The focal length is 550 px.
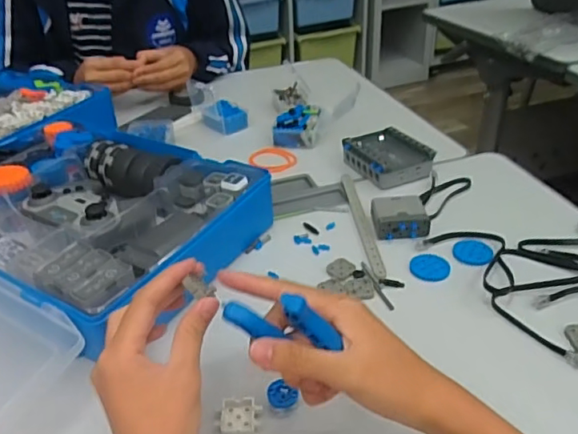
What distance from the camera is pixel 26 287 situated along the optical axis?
1.506 feet

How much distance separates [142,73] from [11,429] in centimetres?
64.6

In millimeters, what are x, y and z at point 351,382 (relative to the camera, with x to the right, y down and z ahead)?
(35, 94, 310)

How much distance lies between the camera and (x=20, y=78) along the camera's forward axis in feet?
3.069

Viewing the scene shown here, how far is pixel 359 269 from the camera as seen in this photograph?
0.557 meters

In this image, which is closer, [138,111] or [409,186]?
[409,186]

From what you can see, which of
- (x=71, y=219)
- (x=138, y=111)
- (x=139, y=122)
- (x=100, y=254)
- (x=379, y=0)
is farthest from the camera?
(x=379, y=0)

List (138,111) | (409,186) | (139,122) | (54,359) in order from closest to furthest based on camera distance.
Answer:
(54,359) → (409,186) → (139,122) → (138,111)

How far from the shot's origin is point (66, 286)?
0.454 m

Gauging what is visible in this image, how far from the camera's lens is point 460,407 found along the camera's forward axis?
322 millimetres

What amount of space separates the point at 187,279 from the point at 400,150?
1.418ft

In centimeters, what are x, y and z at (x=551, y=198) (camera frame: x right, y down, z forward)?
(30.8, -2.1, 65.7)

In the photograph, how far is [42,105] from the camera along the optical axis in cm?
79.8

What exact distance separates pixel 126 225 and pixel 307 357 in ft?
1.040

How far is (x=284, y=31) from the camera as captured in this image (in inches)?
89.46

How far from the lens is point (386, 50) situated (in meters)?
2.457

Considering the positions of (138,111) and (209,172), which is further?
(138,111)

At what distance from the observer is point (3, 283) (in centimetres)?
46.7

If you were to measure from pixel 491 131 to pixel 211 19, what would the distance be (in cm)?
69.4

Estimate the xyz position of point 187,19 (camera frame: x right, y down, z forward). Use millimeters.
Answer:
(-198, -383, 1074)

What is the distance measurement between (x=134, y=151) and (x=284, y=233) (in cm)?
21.0

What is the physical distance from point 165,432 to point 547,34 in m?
1.039
